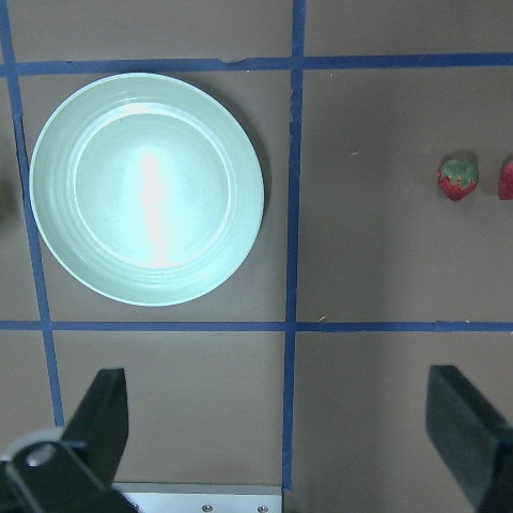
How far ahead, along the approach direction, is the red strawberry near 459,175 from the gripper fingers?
About 10.4 in
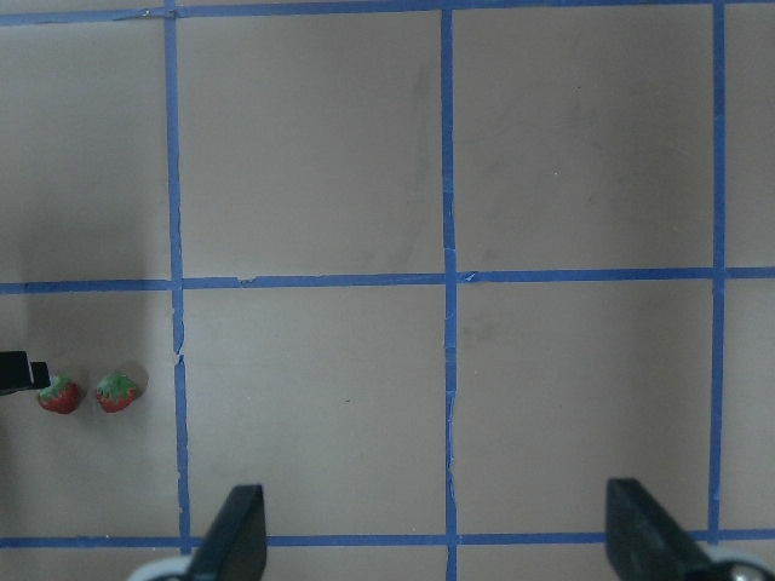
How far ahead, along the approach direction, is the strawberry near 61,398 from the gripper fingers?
About 12.4 in
